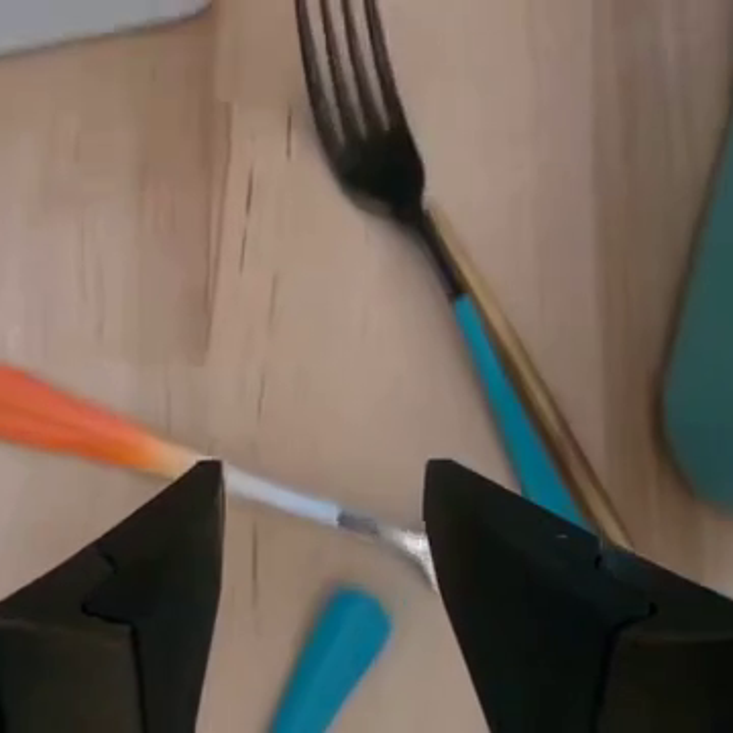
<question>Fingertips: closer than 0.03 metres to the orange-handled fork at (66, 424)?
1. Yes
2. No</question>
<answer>2</answer>
